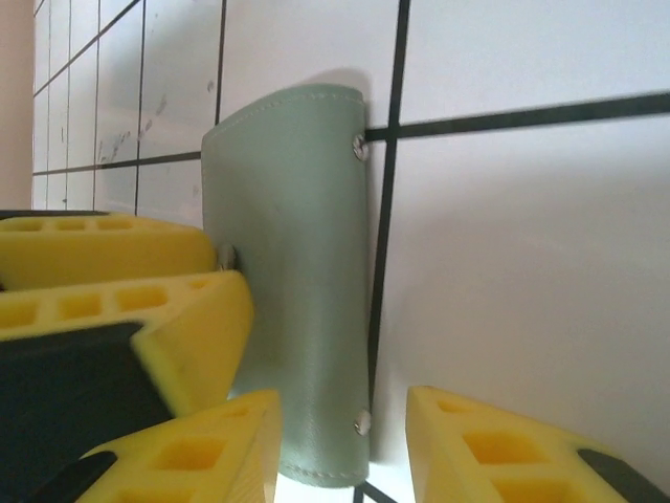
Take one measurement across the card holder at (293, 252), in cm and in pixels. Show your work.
Actual size ≈ 10.9 cm
Edges: (282, 90), (292, 478)
Size in the image = √((292 − 282)² + (478 − 90)²) = 388 px
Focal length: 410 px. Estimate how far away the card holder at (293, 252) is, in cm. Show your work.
Distance from the camera = focal length × actual size / size in the image = 410 × 10.9 / 388 = 11.5 cm
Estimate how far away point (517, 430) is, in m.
0.07
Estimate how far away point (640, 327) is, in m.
0.07
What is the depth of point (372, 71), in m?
0.12
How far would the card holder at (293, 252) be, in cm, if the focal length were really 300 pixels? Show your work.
Distance from the camera = focal length × actual size / size in the image = 300 × 10.9 / 388 = 8.4 cm
